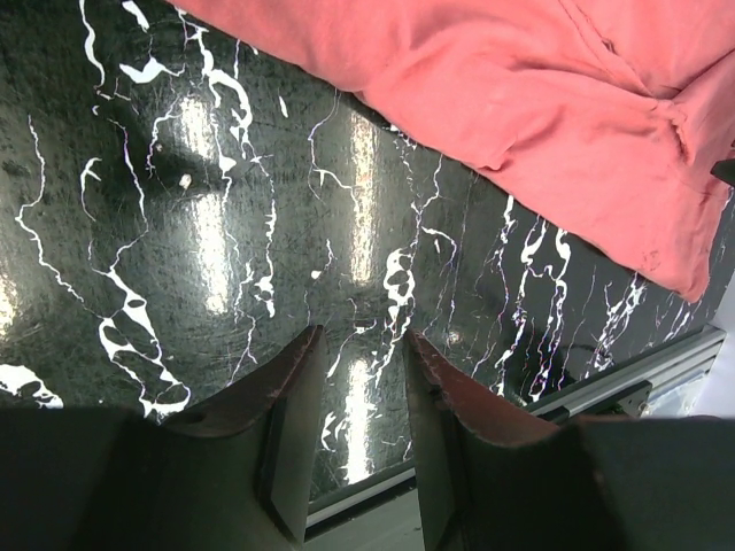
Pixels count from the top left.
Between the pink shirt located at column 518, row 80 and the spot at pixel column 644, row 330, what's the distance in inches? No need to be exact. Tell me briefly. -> Around 16 inches, point to point.
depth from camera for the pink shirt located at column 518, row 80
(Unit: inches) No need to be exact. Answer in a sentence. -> The camera is 10 inches from the pink shirt located at column 518, row 80.
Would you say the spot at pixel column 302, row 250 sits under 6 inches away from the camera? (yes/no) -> No
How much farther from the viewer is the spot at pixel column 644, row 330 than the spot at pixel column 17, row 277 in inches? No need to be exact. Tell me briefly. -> Roughly 14 inches farther from the camera.
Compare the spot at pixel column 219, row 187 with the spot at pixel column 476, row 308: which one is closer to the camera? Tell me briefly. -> Looks like the spot at pixel column 219, row 187.
